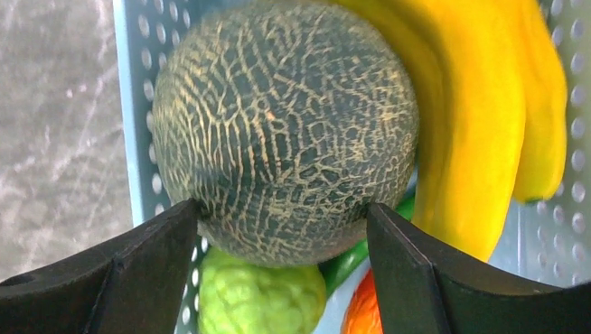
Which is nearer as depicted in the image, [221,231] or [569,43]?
[221,231]

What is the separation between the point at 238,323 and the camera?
0.625 ft

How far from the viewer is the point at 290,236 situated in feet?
0.462

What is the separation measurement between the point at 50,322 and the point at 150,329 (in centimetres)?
4.5

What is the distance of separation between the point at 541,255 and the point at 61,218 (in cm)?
30.8

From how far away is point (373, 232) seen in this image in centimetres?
13.1

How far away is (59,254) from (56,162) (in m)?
0.065

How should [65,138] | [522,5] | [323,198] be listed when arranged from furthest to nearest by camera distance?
1. [65,138]
2. [522,5]
3. [323,198]

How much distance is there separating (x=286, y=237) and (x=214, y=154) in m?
0.039

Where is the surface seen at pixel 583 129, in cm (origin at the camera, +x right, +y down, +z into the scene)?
(13.2, -1.7, 17.8)

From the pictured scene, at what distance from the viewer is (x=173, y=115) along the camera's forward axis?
0.463ft

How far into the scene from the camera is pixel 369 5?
0.188 m

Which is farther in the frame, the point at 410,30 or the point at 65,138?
the point at 65,138

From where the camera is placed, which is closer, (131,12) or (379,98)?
(379,98)

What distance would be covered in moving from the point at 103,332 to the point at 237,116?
0.075m

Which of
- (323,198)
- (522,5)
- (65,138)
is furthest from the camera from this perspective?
(65,138)

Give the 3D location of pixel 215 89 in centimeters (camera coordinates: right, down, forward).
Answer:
(-2.7, -2.7, 13.4)

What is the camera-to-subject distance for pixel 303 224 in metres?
0.138

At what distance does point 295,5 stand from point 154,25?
7.8 cm

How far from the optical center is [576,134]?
0.598 ft

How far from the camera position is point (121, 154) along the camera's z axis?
0.263 m

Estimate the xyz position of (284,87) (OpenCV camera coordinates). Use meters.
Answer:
(-0.004, -0.027, 0.132)

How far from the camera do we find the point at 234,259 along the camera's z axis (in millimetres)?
186
